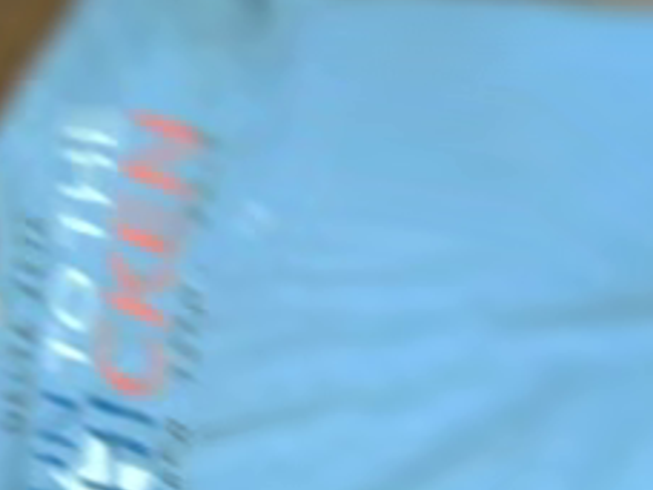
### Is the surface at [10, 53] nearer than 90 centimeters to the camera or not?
Yes.

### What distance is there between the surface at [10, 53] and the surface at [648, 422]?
Approximately 506 millimeters.

